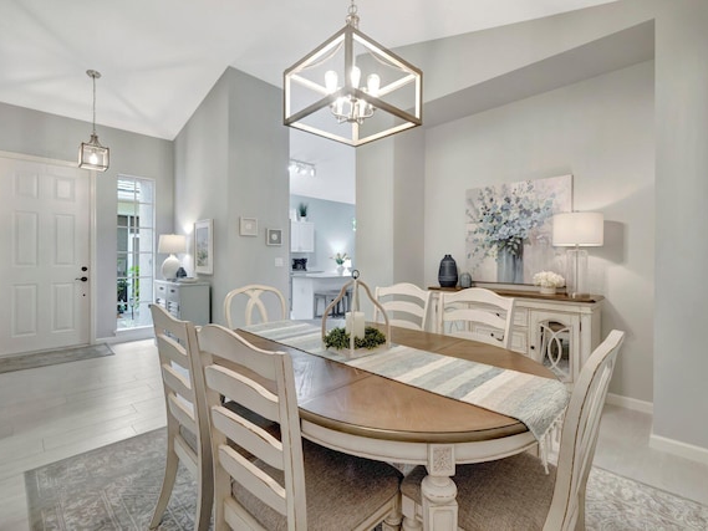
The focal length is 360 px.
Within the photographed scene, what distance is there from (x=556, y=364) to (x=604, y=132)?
74.9 inches

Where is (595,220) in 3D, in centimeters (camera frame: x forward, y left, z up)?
(255, -177, 33)

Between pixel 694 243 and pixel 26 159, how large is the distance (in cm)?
626

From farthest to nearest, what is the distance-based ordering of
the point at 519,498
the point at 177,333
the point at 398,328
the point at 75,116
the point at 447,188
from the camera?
the point at 75,116, the point at 447,188, the point at 398,328, the point at 177,333, the point at 519,498

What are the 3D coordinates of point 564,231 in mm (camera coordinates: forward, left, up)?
(2631, -1581, 251)

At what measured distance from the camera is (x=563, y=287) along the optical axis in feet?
9.69

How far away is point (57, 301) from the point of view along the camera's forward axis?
4471 millimetres

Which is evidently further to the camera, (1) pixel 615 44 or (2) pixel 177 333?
(1) pixel 615 44

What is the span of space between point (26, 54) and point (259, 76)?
7.12 feet

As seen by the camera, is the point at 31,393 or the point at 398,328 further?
the point at 31,393

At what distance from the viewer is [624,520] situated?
156cm

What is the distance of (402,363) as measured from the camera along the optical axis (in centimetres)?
145

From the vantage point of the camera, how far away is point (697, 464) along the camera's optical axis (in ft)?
6.47

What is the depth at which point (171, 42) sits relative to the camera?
3.64 metres

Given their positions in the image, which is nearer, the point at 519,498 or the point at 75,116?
the point at 519,498

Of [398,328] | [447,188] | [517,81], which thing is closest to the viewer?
[398,328]

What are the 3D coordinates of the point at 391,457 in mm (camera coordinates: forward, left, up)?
(947, -101, -510)

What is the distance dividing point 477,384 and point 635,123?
273cm

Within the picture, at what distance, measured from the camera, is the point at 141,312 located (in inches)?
205

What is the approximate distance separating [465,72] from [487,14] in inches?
16.8

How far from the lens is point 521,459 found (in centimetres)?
120

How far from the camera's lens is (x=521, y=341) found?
283cm

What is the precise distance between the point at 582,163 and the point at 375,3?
7.01 ft
